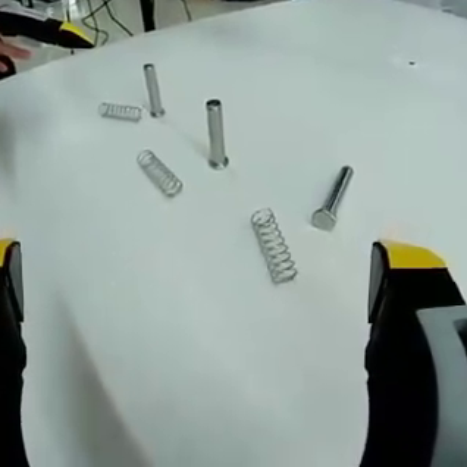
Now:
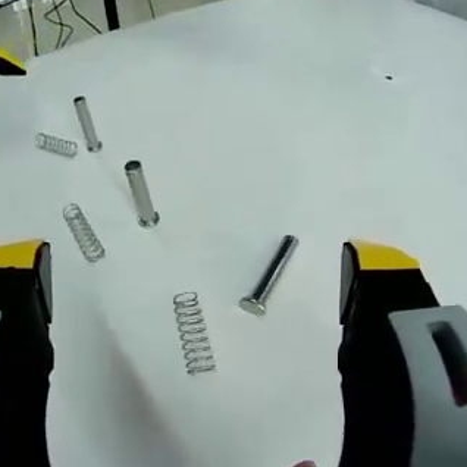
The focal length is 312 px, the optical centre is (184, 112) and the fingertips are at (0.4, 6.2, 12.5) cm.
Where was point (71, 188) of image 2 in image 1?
[139, 144]
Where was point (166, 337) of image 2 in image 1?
[248, 253]
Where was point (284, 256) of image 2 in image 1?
[344, 180]
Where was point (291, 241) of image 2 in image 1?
[347, 170]
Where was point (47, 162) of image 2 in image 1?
[111, 126]
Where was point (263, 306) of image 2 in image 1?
[335, 216]
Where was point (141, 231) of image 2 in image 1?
[212, 172]
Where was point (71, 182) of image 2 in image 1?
[138, 140]
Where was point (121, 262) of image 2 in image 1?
[197, 196]
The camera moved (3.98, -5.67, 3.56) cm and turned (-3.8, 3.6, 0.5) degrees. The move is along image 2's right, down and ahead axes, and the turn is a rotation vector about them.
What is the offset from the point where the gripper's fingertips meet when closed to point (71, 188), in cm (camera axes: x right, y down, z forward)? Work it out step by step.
Match in image 1: (139, 144)
Lens distortion: too large to triangulate
Estimated depth ~ 26.1 cm
Right of the camera ~ -10.2 cm
Down from the camera ~ 6.8 cm
Offset = (right, down, depth) - fingertips = (-10.2, 6.8, 26.1) - (0.4, 6.2, 12.5) = (-10.6, 0.6, 13.6) cm
Would closing now pinch that exact spot? no
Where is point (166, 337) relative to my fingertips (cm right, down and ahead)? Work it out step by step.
Match in image 1: (248, 253)
Lens distortion: too large to triangulate
Estimated depth ~ 14.8 cm
Right of the camera ~ -1.0 cm
Down from the camera ~ 13.1 cm
Offset = (right, down, depth) - fingertips = (-1.0, 13.1, 14.8) - (0.4, 6.2, 12.5) = (-1.4, 6.9, 2.3) cm
Would closing now pinch that exact spot? no
